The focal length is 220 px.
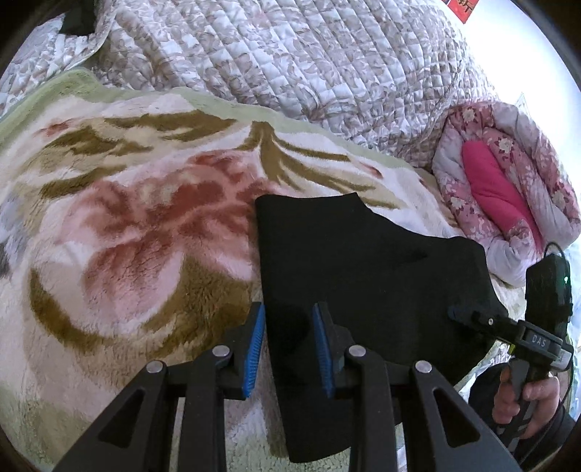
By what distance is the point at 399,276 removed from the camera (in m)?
0.195

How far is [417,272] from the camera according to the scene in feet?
0.681

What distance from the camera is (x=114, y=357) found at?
0.087 m

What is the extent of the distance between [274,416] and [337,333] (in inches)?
2.67

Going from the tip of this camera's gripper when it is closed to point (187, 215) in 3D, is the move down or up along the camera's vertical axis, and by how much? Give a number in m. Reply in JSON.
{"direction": "up", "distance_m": 0.061}

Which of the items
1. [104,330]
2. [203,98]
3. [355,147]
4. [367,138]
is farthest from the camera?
[367,138]

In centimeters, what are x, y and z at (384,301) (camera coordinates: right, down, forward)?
(8.2, 4.4, 17.1)

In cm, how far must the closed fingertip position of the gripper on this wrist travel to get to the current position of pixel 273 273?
3.1

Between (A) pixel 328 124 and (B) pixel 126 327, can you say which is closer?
(B) pixel 126 327

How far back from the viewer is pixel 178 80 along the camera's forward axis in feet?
0.882

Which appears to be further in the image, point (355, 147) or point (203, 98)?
point (355, 147)

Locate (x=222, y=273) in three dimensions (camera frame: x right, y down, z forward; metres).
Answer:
(-0.043, 0.016, 0.141)

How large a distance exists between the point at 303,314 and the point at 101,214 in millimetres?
178

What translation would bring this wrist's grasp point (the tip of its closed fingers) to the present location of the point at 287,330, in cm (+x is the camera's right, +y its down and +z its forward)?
(0.1, 1.7, 0.5)

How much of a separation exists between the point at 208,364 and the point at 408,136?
598 mm

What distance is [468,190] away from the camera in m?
0.430

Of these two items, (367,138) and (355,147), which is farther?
(367,138)

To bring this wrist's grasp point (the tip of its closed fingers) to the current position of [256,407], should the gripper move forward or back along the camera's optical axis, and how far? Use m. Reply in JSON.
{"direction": "back", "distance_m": 0.028}

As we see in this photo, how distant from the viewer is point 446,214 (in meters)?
0.413

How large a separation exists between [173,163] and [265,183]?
0.101 m

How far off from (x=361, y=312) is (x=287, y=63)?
1.372 feet

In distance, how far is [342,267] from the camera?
178 millimetres

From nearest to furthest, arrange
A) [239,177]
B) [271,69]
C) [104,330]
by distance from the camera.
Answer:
[104,330] < [239,177] < [271,69]

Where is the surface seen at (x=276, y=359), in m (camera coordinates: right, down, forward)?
(-0.006, 0.067, 0.124)

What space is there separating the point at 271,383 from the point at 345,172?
10.98 inches

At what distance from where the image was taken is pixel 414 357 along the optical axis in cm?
14.7

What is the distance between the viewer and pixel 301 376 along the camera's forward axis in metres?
0.120
